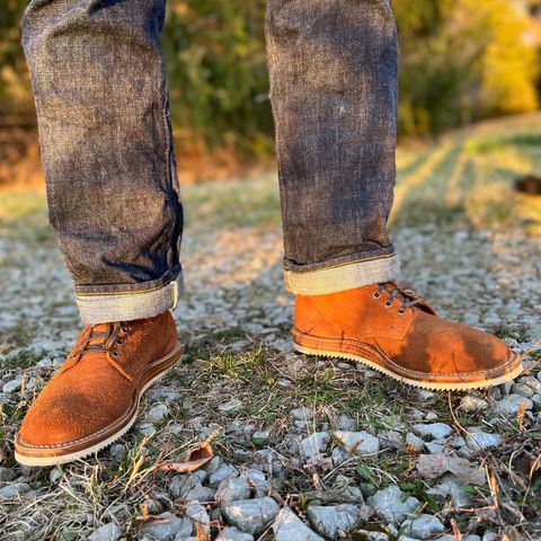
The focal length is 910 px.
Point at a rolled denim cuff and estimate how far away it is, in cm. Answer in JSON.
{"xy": [343, 275], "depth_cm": 112.8}
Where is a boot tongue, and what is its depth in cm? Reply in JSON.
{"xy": [408, 295], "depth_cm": 115.5}
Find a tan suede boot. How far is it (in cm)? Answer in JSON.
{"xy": [400, 339], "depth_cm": 111.5}
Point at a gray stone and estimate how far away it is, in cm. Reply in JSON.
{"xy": [250, 513], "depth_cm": 91.6}
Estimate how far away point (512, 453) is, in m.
0.974
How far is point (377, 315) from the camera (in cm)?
113.6
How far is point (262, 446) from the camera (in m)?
1.026
